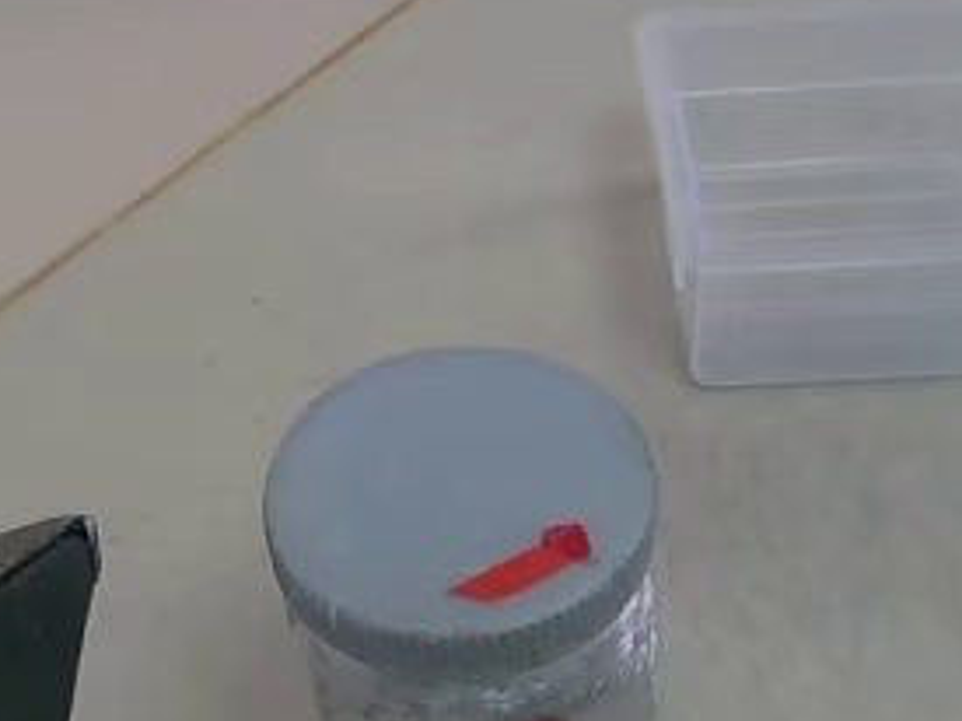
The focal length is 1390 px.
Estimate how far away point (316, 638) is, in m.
0.16
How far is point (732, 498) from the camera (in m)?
0.29
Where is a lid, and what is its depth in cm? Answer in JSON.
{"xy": [456, 505], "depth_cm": 16.2}
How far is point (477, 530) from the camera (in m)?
0.16
